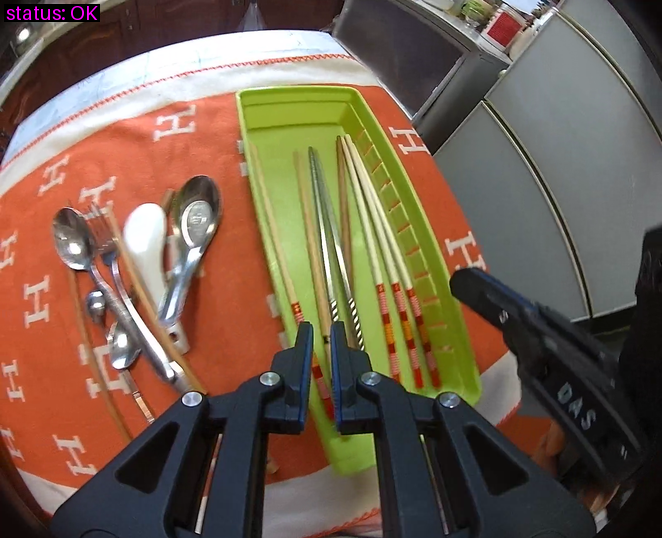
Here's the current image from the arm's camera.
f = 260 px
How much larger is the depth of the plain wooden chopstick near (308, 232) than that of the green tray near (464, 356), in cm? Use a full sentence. With the green tray near (464, 356) set to zero depth, the plain wooden chopstick near (308, 232) sits at 3.7 centimetres.
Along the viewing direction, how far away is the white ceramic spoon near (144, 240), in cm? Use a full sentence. The white ceramic spoon near (144, 240) lies at roughly 14.6 centimetres from the camera.
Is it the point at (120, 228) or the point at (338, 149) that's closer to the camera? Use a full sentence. Between the point at (120, 228) and the point at (338, 149), the lens is nearest to the point at (120, 228).
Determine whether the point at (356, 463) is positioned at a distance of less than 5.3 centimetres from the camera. No.
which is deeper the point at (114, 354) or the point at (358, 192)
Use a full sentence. Between the point at (114, 354) and the point at (358, 192), the greater distance from the camera belongs to the point at (358, 192).
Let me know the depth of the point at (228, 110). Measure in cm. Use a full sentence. The image puts the point at (228, 110) at a depth of 21.7 centimetres.
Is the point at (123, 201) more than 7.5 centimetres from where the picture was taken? Yes.
